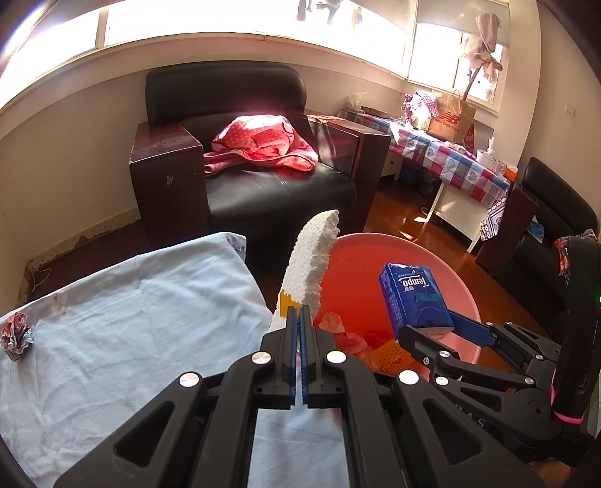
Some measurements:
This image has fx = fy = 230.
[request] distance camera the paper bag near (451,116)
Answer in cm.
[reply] About 112.4 cm.
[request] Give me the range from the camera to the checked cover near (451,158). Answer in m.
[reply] About 1.019 m.
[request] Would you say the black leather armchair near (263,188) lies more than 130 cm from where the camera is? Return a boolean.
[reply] False
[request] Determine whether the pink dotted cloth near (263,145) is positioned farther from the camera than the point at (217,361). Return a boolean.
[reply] True
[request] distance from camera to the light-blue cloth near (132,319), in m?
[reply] About 0.203 m.
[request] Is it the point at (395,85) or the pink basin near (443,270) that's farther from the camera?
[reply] The point at (395,85).
